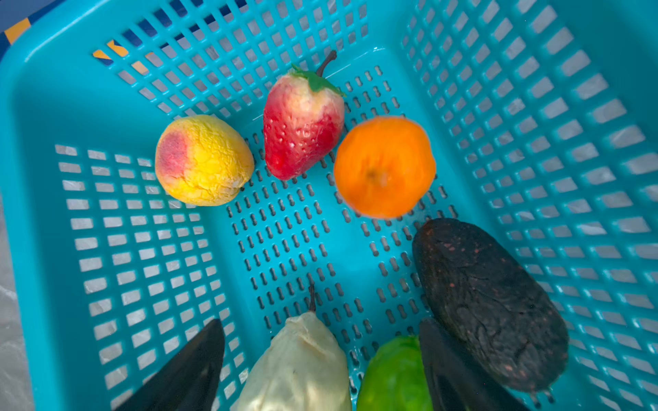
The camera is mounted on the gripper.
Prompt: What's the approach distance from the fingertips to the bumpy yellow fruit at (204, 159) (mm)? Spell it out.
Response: eighty-three millimetres

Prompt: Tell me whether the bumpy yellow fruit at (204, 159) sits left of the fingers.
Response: yes

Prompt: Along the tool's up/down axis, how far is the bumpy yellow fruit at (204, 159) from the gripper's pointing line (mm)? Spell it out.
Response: forty-four millimetres up

